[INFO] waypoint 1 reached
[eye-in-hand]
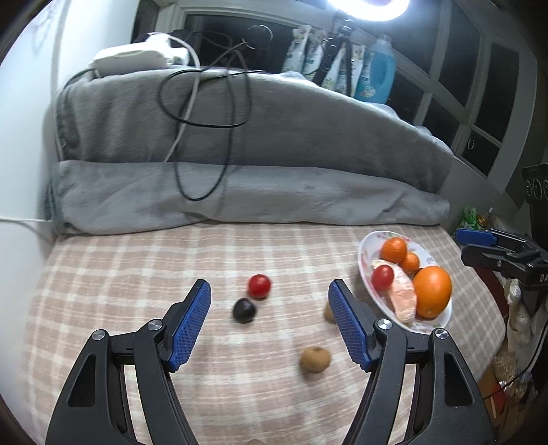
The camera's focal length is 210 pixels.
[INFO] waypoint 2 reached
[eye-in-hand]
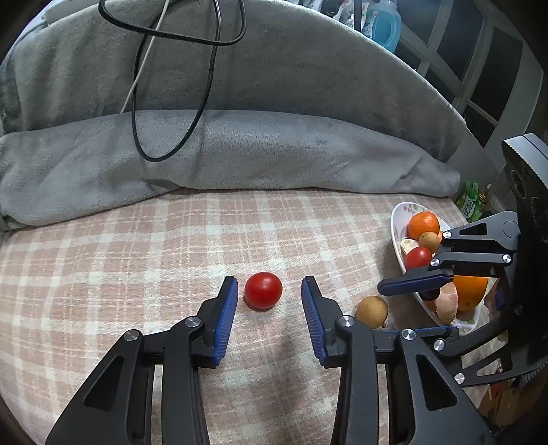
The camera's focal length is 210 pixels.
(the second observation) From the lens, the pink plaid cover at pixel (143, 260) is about 14.0 cm away.
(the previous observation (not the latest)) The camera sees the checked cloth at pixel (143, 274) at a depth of 20.6 cm.
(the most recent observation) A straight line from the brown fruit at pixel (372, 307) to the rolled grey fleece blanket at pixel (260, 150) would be 16.5 cm long.
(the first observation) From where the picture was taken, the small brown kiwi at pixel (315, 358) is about 15.9 cm away.
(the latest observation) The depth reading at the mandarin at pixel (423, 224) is 19.3 cm.
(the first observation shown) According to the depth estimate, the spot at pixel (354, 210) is 34.9 cm from the camera.
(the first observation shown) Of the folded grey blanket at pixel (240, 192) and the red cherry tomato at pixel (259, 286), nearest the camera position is the red cherry tomato.
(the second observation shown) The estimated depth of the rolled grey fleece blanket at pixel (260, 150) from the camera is 18.9 cm.
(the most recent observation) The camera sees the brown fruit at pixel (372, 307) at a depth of 13.6 cm.
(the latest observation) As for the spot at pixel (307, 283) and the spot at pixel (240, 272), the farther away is the spot at pixel (240, 272).
